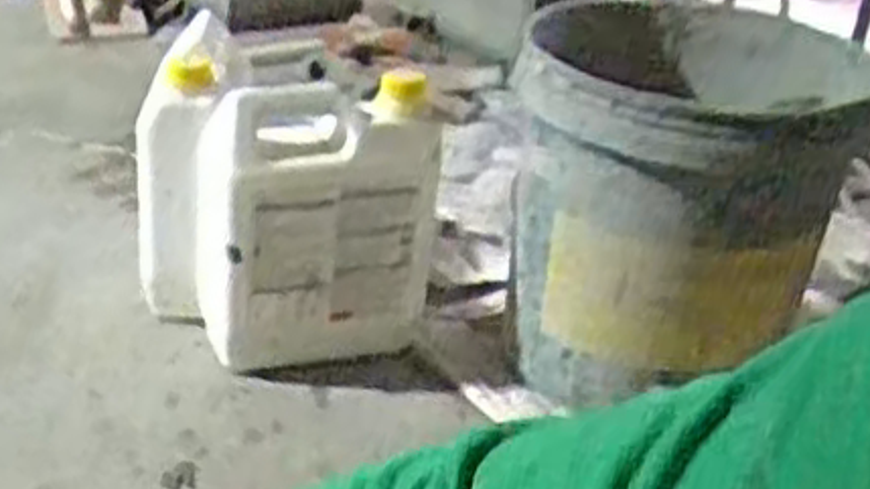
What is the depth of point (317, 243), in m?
1.100
